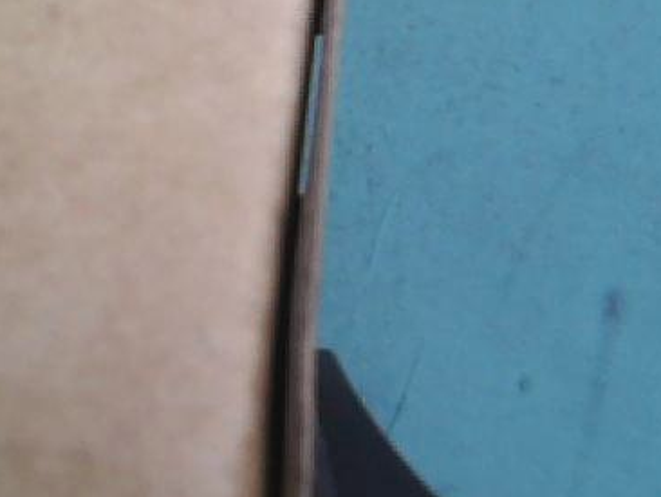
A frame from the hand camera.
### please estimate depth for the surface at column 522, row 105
Estimated at 11.8 inches.

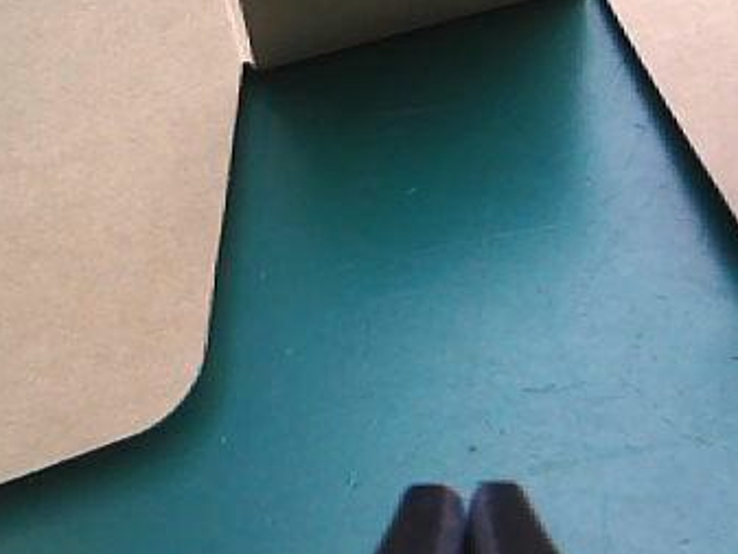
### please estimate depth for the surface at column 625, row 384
Estimated at 9.6 inches.

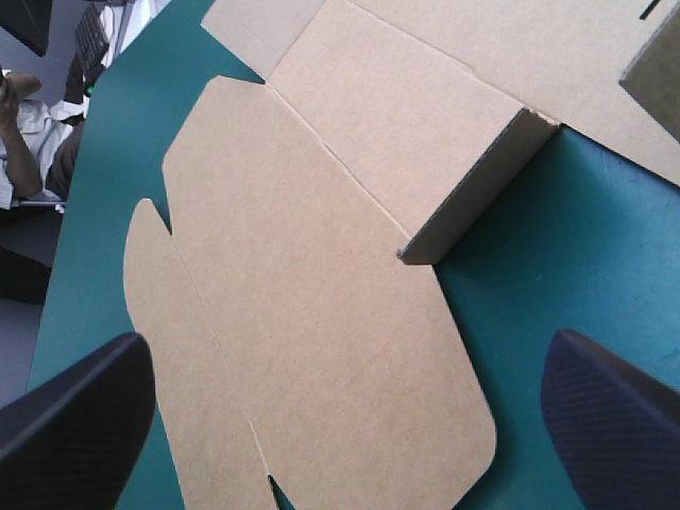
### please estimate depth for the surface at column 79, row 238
Estimated at 28.9 inches.

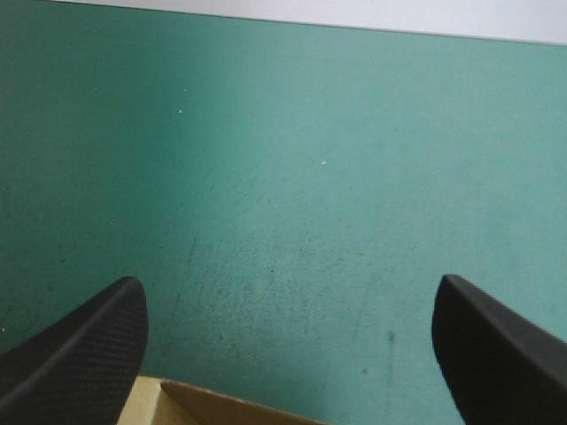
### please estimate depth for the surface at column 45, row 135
Estimated at 18.3 inches.

